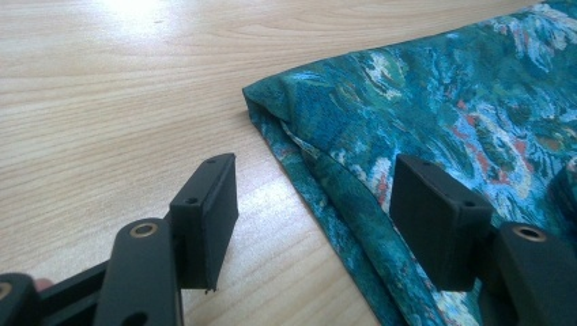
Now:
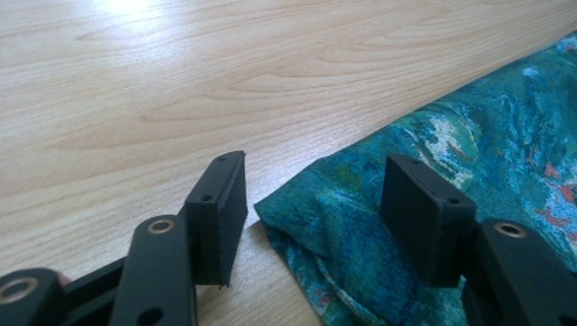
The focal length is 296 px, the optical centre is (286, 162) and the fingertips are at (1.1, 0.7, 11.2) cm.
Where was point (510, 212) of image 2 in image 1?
[427, 122]
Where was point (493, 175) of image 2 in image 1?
[417, 98]
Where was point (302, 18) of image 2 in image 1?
out of view
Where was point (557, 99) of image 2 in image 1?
[471, 56]
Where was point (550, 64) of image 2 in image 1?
[469, 32]
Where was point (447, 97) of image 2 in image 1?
[387, 45]
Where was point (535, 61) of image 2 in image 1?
[459, 31]
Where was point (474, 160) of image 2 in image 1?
[401, 86]
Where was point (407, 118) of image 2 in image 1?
[354, 53]
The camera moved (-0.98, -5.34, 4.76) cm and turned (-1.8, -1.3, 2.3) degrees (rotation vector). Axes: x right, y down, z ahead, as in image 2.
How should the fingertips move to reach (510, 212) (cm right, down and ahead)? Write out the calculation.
In image 1: (427, 122)
Lens distortion: small
With the camera's turn undone = (427, 122) rotated by (1.8, 1.3, -2.3) degrees = (434, 106)
Disparity in y = 106 - 212 = -106 px
Pixels from centre = 106 - 162 = -56 px
Depth = (focal length * move down - pixels from centre * move ahead) / disparity = (296 * (-5.34) - (-56) * 4.76) / (-106) = (-1580.64 - (-266.56)) / (-106) = -1314.08 / (-106) = 12.4 cm
Right of the camera = (x - centre x) * depth / focal length = (510 - 286) * 12.4 / 296 = 9.4 cm
Down from the camera = (y - centre y) * depth / focal length = (212 - 162) * 12.4 / 296 = 2.1 cm
Offset = (right, down, depth) - fingertips = (9.4, 2.1, 12.4) - (1.1, 0.7, 11.2) = (8.3, 1.4, 1.2) cm
Between the fingers? no
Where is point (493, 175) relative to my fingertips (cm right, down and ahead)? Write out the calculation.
In image 1: (417, 98)
Lens distortion: small
With the camera's turn undone = (417, 98) rotated by (1.8, 1.3, -2.3) degrees = (423, 82)
Disparity in y = 82 - 175 = -93 px
Pixels from centre = 82 - 162 = -80 px
Depth = (focal length * move down - pixels from centre * move ahead) / disparity = (296 * (-5.34) - (-80) * 4.76) / (-93) = (-1580.64 - (-380.8)) / (-93) = -1199.84 / (-93) = 12.9 cm
Right of the camera = (x - centre x) * depth / focal length = (493 - 286) * 12.9 / 296 = 9.0 cm
Down from the camera = (y - centre y) * depth / focal length = (175 - 162) * 12.9 / 296 = 0.6 cm
Offset = (right, down, depth) - fingertips = (9.0, 0.6, 12.9) - (1.1, 0.7, 11.2) = (7.9, -0.1, 1.7) cm
Between the fingers? no
